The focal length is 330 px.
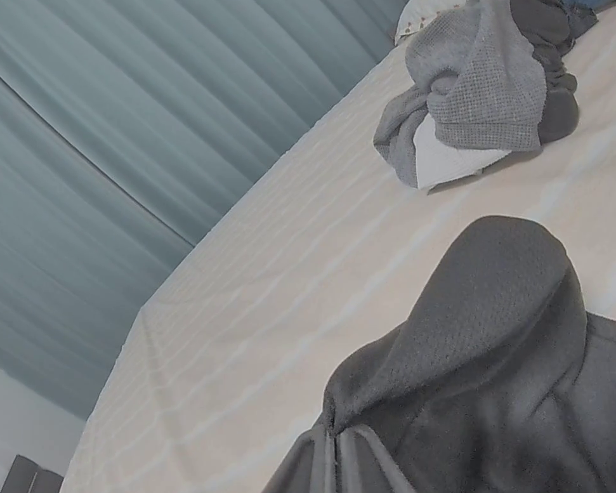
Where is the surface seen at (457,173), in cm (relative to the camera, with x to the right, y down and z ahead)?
(13.1, -6.5, 27.0)

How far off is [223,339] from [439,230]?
33.0 centimetres

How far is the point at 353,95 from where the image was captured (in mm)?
991

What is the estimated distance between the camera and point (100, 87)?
46.57 inches

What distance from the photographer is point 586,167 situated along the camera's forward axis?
184 mm

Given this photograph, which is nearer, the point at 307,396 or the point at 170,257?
the point at 307,396

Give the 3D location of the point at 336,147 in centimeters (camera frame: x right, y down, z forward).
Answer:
(6.0, -21.0, 68.2)

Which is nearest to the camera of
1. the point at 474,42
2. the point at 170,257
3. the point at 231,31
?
the point at 474,42

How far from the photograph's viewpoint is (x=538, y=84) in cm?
20.6

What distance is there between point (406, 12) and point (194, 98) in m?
0.89

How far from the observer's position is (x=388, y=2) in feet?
4.25

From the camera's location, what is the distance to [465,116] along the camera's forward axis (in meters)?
0.23

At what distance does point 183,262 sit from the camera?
3.941 ft

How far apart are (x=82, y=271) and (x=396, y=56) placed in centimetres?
169.6

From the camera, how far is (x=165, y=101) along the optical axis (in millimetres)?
1268

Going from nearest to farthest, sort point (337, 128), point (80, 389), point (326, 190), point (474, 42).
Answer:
point (474, 42) < point (326, 190) < point (337, 128) < point (80, 389)

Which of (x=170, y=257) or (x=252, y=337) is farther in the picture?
(x=170, y=257)

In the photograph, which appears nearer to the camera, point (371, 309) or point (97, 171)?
point (371, 309)

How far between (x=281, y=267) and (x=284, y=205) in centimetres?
23.7

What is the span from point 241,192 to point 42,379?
72.22 inches

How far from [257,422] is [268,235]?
38.2cm

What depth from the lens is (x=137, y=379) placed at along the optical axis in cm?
66.5

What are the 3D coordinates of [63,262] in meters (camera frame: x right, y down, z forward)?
(-1.249, 0.075, 1.462)
